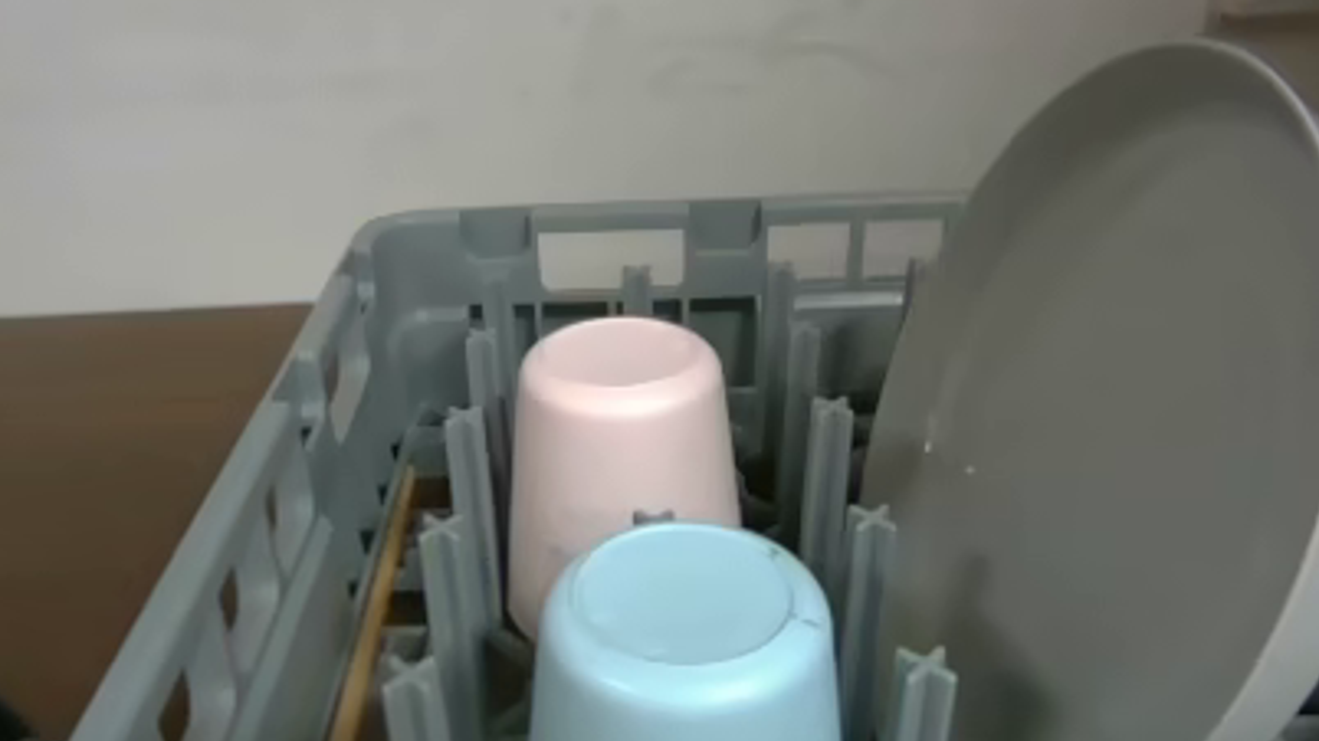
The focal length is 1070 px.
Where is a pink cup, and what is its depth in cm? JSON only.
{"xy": [625, 450], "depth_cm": 28.4}
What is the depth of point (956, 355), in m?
0.326
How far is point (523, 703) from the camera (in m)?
0.317
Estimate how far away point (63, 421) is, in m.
0.520
